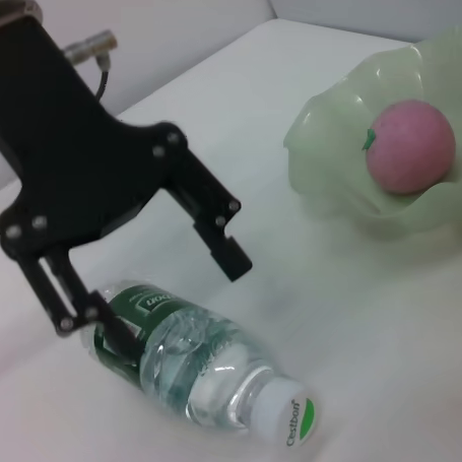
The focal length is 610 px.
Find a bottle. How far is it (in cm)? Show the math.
Location: (192, 371)
Endpoints: (179, 414), (229, 320)
Size in the image = sqrt((229 - 179)^2 + (414 - 320)^2) = 106 px
True size: about 5.6 cm
Depth = focal length * true size / size in the image = 610 * 5.6 / 106 = 32.2 cm
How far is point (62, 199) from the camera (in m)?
0.272
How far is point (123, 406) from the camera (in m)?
0.397
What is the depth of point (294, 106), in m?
0.631
